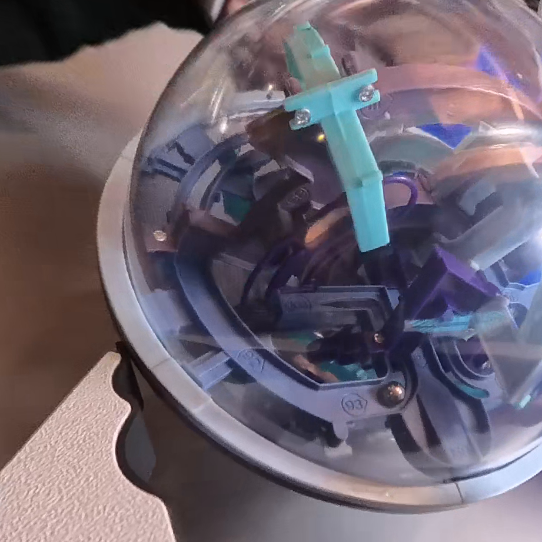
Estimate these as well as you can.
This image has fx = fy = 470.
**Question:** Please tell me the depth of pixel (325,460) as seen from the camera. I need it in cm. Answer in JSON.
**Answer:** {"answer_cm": 10.0}

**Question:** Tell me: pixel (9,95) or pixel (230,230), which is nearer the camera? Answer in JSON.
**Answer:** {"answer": "pixel (230,230)"}

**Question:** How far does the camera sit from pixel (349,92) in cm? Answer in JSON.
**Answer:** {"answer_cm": 11.2}

